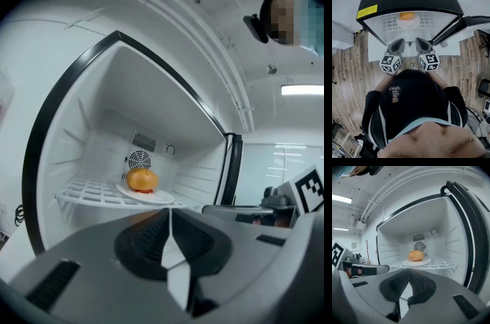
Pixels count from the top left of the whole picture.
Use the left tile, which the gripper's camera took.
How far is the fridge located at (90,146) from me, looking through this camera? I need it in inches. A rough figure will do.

10

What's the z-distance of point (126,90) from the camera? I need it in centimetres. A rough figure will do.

18

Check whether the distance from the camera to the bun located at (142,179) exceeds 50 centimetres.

No.

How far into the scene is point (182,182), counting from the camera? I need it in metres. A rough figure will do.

0.37

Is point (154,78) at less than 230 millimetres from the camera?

Yes.

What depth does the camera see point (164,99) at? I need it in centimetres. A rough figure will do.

19

